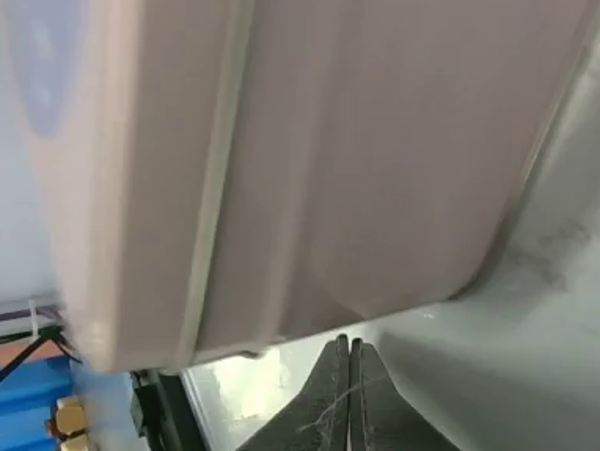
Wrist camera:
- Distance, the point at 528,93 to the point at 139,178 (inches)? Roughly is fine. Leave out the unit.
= 2
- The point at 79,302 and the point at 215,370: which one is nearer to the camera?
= point at 79,302
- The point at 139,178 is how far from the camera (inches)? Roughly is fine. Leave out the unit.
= 3
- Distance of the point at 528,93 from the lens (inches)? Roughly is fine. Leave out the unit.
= 4
